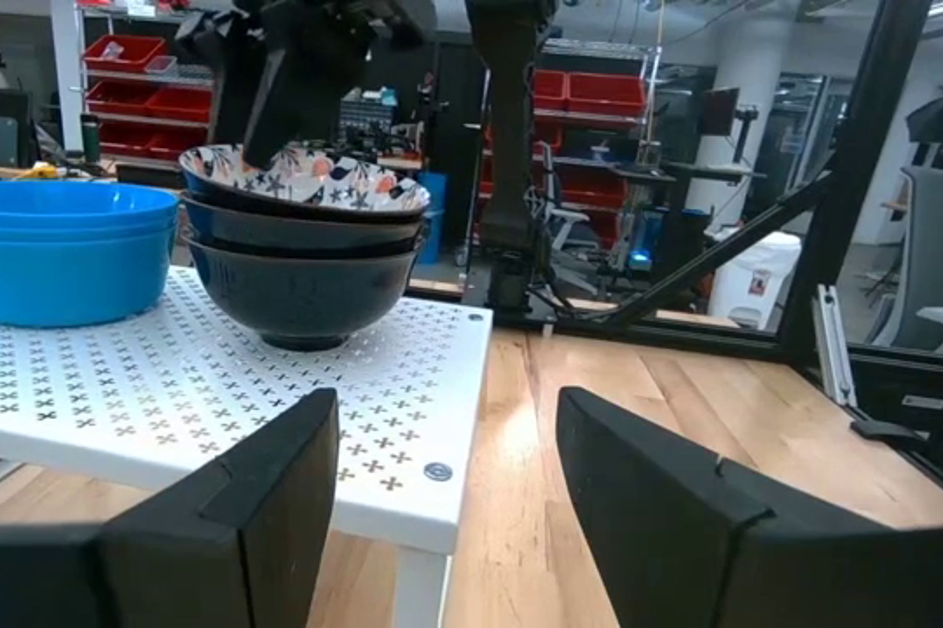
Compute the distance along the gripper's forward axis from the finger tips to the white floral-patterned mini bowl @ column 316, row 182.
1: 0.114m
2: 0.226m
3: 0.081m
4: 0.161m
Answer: 2
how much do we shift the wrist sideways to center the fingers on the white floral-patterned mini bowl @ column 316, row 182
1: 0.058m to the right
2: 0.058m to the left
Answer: 2
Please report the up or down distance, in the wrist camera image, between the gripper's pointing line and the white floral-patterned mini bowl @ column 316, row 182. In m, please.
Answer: 0.020m up.
